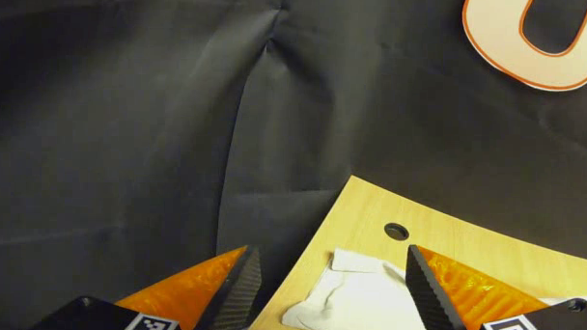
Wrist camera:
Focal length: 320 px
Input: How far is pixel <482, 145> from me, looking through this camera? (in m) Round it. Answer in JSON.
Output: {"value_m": 0.45}
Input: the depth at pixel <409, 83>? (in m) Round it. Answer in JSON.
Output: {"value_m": 0.44}
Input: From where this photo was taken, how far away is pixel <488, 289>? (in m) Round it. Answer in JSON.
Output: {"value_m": 0.09}
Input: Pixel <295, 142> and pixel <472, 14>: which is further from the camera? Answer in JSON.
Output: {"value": "pixel <295, 142>"}
